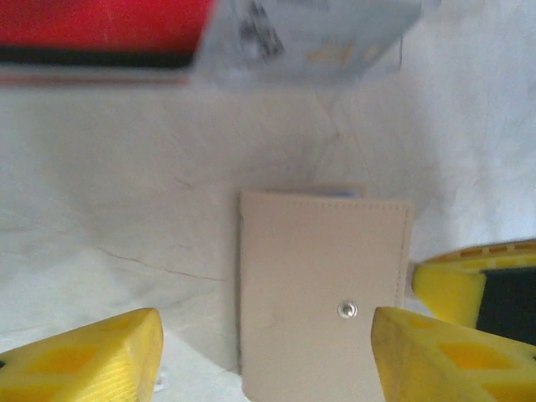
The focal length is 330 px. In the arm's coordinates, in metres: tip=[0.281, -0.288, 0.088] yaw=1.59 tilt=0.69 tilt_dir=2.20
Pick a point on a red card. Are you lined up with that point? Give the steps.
Red card: pixel (100, 21)
Where the gripper would land, going straight down: (177, 269)
Error right in the image: about -0.032 m
Error up in the image: about 0.092 m
Image right, in the arm's axes = (cos(yaw), sin(yaw)) = (cos(1.59), sin(1.59)) = (-0.019, 1.000)
Image up, in the arm's axes = (-sin(yaw), cos(yaw)) = (-1.000, -0.019)
Move = error right * image right + error up * image up = -0.032 * (-0.019, 1.000) + 0.092 * (-1.000, -0.019) = (-0.091, -0.034) m
Goal = tip + move = (0.281, -0.288) + (-0.091, -0.034) = (0.190, -0.322) m
Distance to move = sqrt((-0.091)^2 + (-0.034)^2) = 0.097 m
Lined up (within 0.02 m)? 0.097 >= 0.02, so no
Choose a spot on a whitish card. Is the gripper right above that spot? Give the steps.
Whitish card: pixel (310, 33)
Where the gripper would land, going straight down: (177, 269)
Error right in the image: about 0.047 m
Error up in the image: about 0.102 m
Image right, in the arm's axes = (cos(yaw), sin(yaw)) = (cos(1.59), sin(1.59)) = (-0.019, 1.000)
Image up, in the arm's axes = (-sin(yaw), cos(yaw)) = (-1.000, -0.019)
Move = error right * image right + error up * image up = 0.047 * (-0.019, 1.000) + 0.102 * (-1.000, -0.019) = (-0.103, 0.045) m
Goal = tip + move = (0.281, -0.288) + (-0.103, 0.045) = (0.178, -0.243) m
Distance to move = sqrt((-0.103)^2 + 0.045^2) = 0.112 m
Lined up (within 0.02 m)? 0.112 >= 0.02, so no
